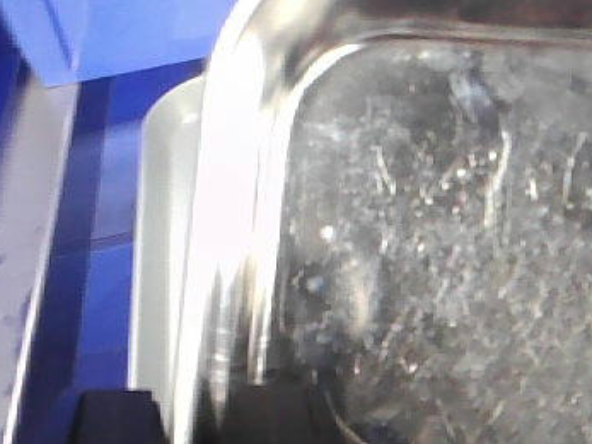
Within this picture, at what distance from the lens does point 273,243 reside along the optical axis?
0.18 m

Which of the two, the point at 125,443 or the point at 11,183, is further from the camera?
the point at 11,183

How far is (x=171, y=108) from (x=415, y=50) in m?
0.19

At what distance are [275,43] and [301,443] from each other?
10.7 centimetres

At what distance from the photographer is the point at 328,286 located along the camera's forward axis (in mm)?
180

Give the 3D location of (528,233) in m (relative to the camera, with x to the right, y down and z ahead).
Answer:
(0.049, 0.002, 0.191)

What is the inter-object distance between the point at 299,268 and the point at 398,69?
0.05 metres

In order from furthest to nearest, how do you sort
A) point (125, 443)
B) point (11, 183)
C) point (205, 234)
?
point (11, 183) > point (205, 234) > point (125, 443)

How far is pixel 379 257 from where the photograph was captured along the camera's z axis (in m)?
0.18

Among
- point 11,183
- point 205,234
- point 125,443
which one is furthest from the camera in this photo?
point 11,183

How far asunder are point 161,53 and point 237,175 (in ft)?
0.82

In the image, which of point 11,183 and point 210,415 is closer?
point 210,415

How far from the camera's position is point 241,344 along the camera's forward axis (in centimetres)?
16.8

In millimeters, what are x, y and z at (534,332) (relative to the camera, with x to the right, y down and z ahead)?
(48, 23, 184)

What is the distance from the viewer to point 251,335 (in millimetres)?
171

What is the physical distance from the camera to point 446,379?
0.18 m

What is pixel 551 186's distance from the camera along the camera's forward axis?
19.4 cm

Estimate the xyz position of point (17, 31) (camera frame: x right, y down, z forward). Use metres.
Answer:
(-0.133, -0.092, 0.389)

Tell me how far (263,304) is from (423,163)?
49 mm

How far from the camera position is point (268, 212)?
183 millimetres

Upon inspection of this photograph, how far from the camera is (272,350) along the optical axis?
173 millimetres

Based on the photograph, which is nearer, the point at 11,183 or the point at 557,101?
the point at 557,101
